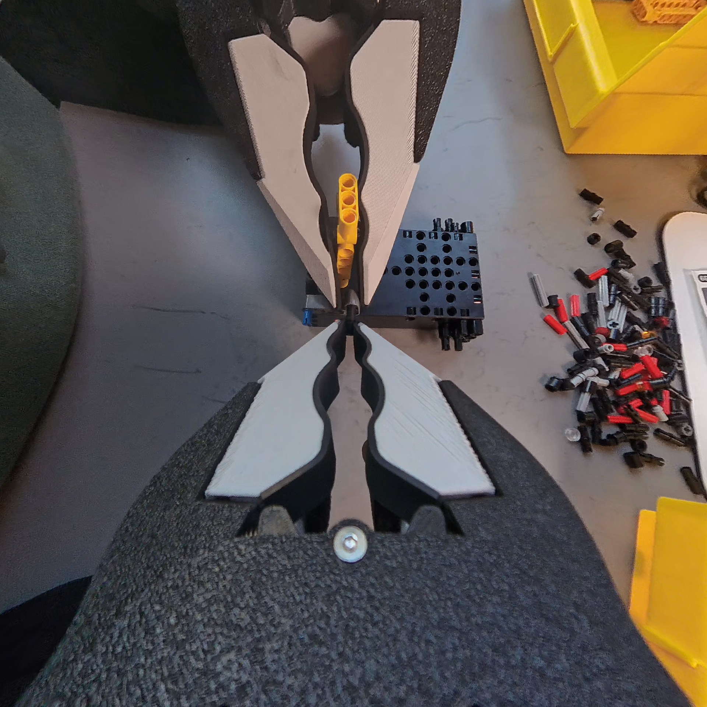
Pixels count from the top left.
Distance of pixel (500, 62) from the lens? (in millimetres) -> It's roughly 254 millimetres from the lens.
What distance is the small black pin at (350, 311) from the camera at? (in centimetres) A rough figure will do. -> I'd say 15 centimetres.
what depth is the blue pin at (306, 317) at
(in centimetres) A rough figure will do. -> Roughly 16 centimetres.
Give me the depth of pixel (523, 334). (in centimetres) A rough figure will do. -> The depth is 20 centimetres.
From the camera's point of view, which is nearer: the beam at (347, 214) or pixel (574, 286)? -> The beam at (347, 214), it seems.
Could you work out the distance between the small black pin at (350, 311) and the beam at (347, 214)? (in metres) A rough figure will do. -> Around 0.05 metres, point to point.
